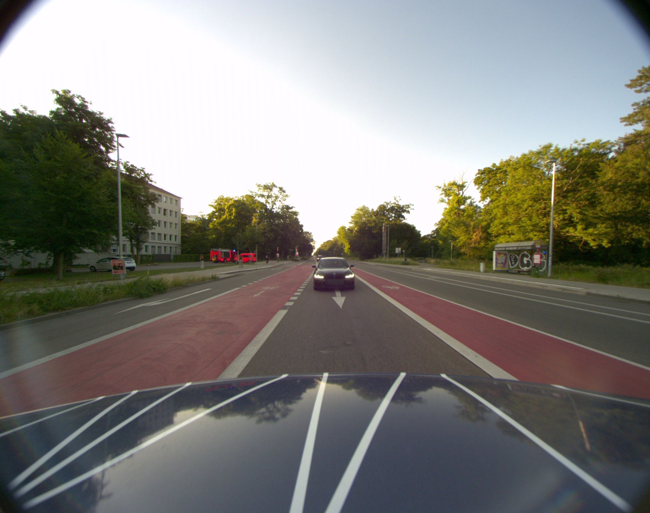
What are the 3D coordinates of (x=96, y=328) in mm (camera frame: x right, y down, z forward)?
(-5787, 1754, 5751)

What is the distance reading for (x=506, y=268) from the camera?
22.5 meters

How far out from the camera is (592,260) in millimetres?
37719

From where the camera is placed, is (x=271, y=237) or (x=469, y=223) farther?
(x=271, y=237)

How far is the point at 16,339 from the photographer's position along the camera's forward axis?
5.11m

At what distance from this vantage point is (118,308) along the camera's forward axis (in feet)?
26.4

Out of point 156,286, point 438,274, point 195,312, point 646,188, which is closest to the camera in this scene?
point 195,312

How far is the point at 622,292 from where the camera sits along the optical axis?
10.8 m

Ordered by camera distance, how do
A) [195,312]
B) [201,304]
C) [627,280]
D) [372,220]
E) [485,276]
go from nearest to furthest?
1. [195,312]
2. [201,304]
3. [627,280]
4. [485,276]
5. [372,220]

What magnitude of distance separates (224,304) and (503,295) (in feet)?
38.2

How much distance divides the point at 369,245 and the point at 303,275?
54.0 m

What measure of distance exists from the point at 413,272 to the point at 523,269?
9463mm

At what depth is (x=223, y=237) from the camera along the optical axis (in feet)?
221

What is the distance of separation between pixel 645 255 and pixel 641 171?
10.9 meters

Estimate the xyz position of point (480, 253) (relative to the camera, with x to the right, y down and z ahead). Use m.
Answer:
(23.91, -0.84, 35.30)

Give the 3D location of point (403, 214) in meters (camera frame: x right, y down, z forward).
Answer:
(24.29, -13.95, 71.72)

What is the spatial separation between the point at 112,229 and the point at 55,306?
10.7 meters

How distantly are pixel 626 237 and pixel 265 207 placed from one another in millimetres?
63685

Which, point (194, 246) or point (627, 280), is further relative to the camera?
point (194, 246)

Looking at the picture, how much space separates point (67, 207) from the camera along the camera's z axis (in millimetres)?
13147

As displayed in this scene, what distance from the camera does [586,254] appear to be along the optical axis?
1505 inches

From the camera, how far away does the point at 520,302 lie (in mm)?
8544

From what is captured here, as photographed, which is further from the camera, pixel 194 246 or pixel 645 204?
pixel 194 246
